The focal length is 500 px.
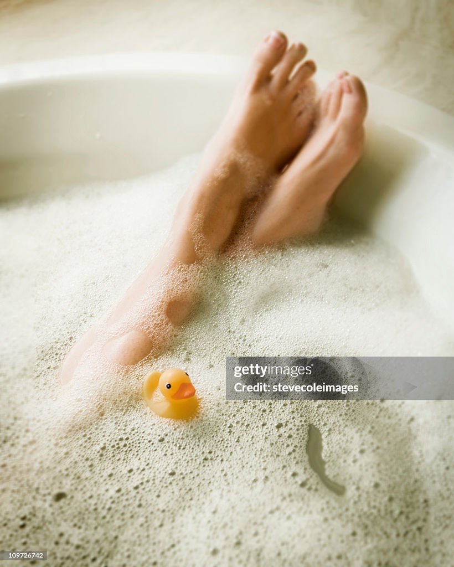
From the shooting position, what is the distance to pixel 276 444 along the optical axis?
723 millimetres

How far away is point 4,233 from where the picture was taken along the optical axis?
1048 mm

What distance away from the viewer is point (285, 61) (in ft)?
3.11

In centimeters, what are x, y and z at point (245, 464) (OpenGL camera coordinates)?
(3, -25, -70)

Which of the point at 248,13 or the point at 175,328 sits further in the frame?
the point at 248,13

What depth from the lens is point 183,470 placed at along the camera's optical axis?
0.70 m

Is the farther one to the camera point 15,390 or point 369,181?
point 369,181

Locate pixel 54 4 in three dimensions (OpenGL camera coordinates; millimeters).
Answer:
(-495, 802, -1446)

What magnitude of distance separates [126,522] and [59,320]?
1.23ft

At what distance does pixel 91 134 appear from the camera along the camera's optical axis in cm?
106

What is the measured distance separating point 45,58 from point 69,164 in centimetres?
33

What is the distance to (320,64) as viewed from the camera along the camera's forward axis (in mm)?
1173

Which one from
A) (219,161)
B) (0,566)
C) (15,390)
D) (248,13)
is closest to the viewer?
(0,566)

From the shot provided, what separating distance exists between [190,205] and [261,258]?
0.17 metres

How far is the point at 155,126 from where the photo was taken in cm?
105

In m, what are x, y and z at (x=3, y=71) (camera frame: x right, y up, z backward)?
(-0.45, 0.42, -1.00)

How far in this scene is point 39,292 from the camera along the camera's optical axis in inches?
36.8

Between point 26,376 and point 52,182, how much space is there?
48 cm

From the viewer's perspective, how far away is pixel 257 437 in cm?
73

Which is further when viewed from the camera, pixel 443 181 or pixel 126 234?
pixel 126 234

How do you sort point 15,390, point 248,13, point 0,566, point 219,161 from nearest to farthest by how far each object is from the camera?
point 0,566
point 15,390
point 219,161
point 248,13

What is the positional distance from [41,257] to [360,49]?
2.90ft

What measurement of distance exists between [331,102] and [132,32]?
0.69m
